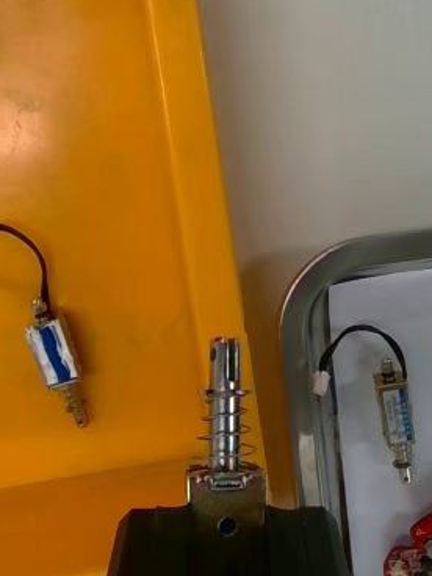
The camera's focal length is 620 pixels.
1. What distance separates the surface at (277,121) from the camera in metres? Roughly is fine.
0.26 m
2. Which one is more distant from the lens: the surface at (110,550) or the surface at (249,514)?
the surface at (110,550)
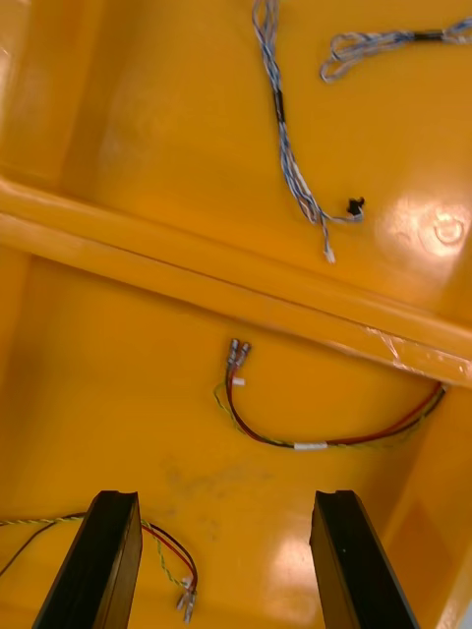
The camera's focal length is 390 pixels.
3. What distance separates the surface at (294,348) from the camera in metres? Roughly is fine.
0.27 m
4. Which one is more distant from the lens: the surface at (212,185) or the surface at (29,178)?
the surface at (212,185)
